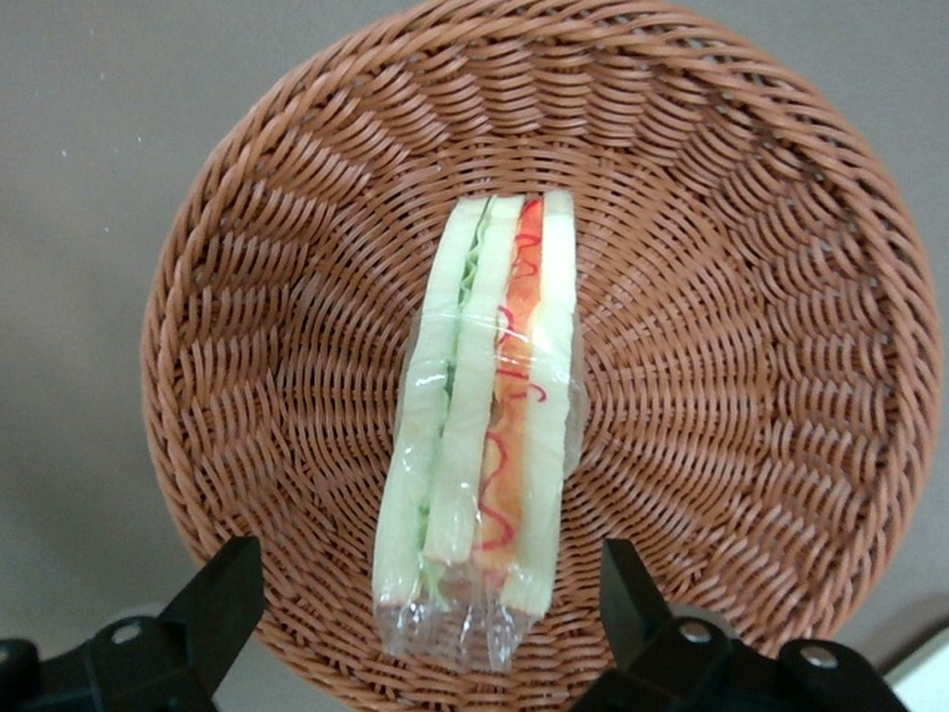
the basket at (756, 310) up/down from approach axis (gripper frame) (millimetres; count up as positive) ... 61
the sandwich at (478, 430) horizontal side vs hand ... right
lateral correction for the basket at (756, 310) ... right
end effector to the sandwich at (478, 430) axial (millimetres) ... 6
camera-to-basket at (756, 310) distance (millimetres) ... 243
